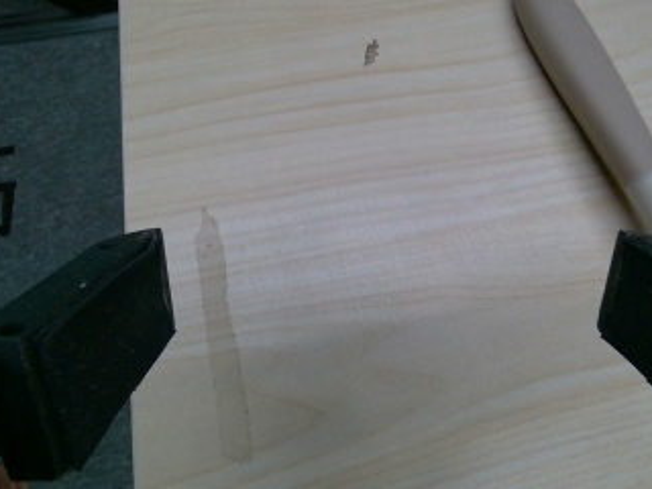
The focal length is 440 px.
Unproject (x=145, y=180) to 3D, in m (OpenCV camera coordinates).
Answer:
(-0.071, -0.026, 0.180)

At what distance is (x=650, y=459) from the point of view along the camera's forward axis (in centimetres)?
13.2

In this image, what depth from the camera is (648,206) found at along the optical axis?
0.486 feet

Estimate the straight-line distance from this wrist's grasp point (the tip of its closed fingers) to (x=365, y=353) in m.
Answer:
0.053

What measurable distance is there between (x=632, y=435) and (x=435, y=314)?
73 mm

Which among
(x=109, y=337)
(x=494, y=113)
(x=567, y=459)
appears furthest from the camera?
(x=494, y=113)

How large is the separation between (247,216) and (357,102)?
0.226ft

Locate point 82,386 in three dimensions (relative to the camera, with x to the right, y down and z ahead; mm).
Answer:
(-36, 21, 67)

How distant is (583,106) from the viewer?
169mm

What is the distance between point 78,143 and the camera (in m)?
0.952

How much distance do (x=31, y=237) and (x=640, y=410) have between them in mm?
997

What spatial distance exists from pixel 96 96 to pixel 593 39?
1.053m

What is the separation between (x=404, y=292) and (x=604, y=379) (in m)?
0.073

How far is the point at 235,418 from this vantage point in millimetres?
145

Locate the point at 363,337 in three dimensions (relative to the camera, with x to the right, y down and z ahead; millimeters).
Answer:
(13, 32, 152)

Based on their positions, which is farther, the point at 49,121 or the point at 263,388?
the point at 49,121

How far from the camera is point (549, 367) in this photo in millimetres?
144

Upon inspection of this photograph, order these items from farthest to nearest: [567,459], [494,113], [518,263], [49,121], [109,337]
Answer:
1. [49,121]
2. [494,113]
3. [518,263]
4. [567,459]
5. [109,337]

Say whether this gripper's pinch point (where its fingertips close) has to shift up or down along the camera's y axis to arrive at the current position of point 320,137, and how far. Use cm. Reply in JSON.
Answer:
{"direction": "up", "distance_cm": 4.6}

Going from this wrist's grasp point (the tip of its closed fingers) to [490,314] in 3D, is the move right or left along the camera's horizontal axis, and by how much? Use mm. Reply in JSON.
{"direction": "right", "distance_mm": 41}

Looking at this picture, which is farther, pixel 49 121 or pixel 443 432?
pixel 49 121

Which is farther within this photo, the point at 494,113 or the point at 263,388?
the point at 494,113

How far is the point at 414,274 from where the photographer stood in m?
0.160

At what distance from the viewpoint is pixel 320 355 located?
15.1cm

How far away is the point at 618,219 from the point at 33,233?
0.983 metres

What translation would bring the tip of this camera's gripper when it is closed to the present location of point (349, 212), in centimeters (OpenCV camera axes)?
(-0.8, -1.4, 5.9)

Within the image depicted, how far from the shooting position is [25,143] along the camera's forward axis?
37.86 inches
